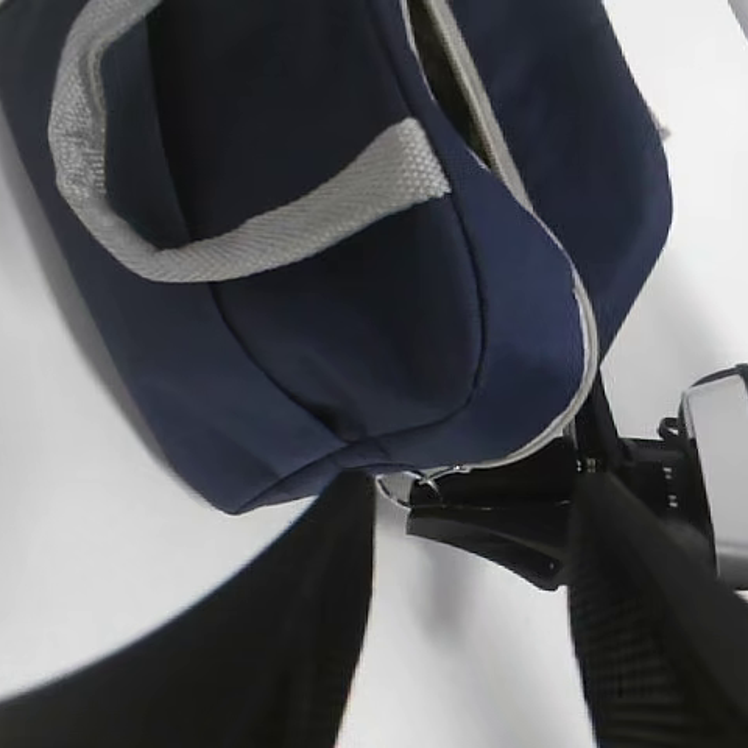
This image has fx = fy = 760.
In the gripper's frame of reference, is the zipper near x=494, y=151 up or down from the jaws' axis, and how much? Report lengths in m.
up 0.041 m
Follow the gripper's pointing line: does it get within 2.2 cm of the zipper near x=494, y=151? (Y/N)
N
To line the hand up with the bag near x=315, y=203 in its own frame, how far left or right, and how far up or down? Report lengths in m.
left 0.043 m, up 0.035 m
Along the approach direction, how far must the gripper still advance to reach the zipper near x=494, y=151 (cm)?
17.2 cm
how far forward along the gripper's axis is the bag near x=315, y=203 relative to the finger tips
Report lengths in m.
0.104 m
